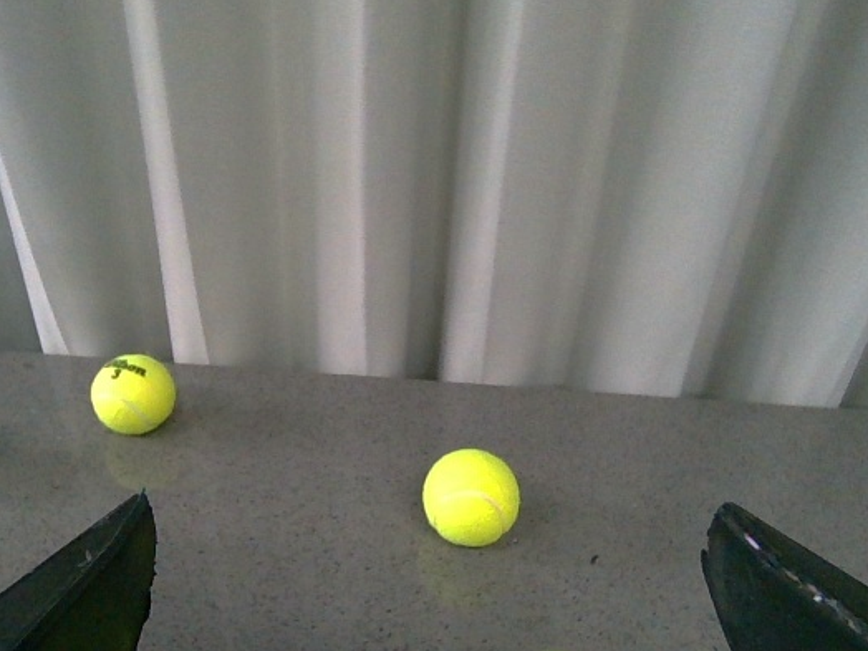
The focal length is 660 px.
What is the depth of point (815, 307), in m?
0.61
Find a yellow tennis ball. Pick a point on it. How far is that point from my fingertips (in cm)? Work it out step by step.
Where the fingertips would meet: pixel (417, 517), depth ~ 10.0 cm
Yellow tennis ball: pixel (135, 390), depth ~ 55.0 cm
Ahead = object depth - fingertip depth = 55.0 - 10.0 = 45.0 cm
Right of the fingertips ~ -20.0 cm
Down from the fingertips ~ -0.5 cm
Straight-line distance = sqrt(ahead**2 + right**2 + down**2) = sqrt(45.0**2 + (-20.0)**2 + (-0.5)**2) = 49.2 cm
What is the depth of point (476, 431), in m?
0.60
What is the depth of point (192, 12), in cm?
51.9
